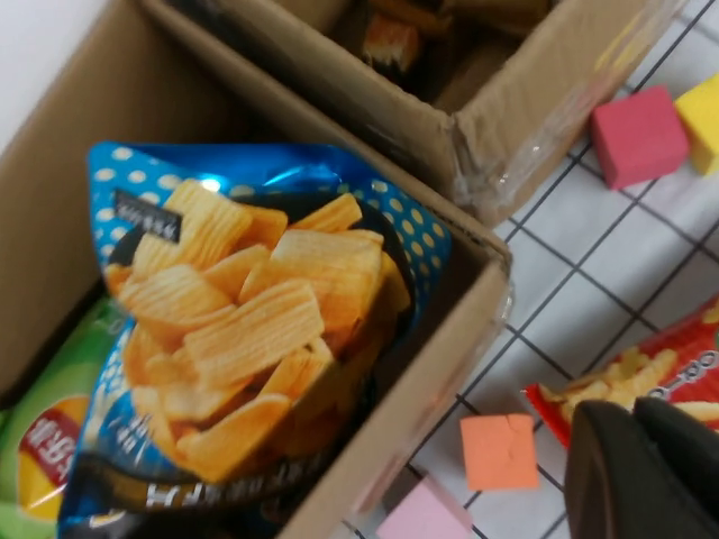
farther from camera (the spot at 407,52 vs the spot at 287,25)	the spot at 407,52
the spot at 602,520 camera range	9.2 centimetres
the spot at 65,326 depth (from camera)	39.3 centimetres
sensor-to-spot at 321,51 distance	24.0 centimetres
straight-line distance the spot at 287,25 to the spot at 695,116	21.6 centimetres
